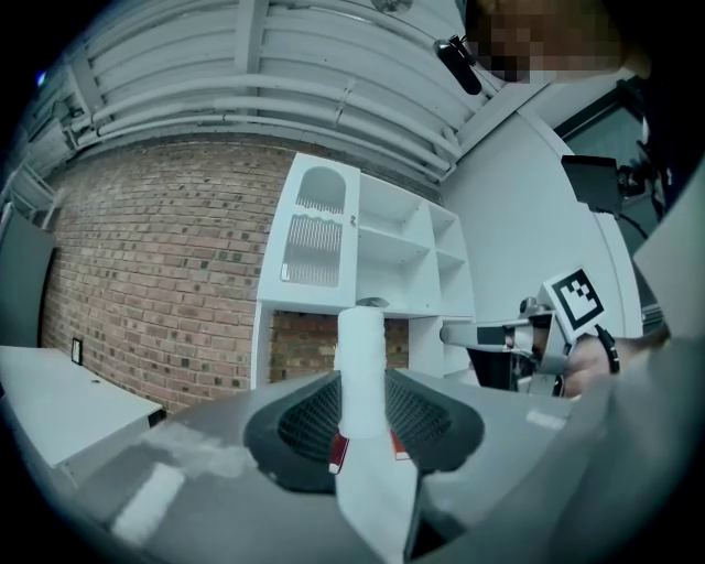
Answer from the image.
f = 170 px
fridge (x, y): Not visible.
